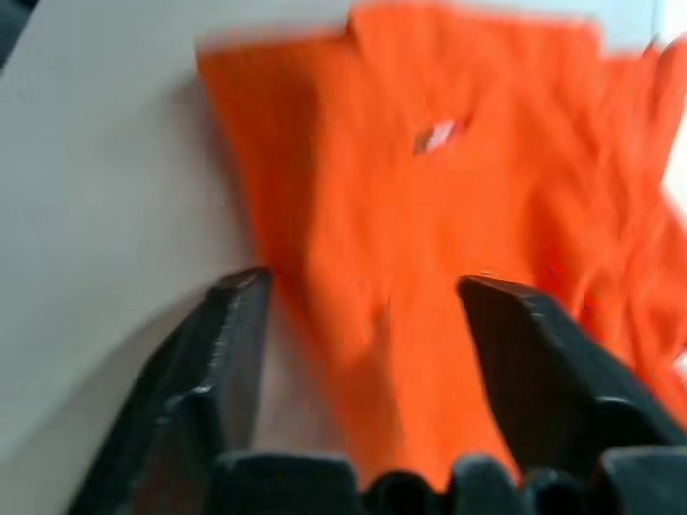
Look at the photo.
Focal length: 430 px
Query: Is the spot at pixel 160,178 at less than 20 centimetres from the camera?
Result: yes
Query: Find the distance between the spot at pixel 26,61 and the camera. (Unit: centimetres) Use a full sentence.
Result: The spot at pixel 26,61 has a depth from the camera of 9.9 centimetres.
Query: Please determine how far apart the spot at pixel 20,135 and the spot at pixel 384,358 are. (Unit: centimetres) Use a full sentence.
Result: The direct distance between the spot at pixel 20,135 and the spot at pixel 384,358 works out to 10.5 centimetres.
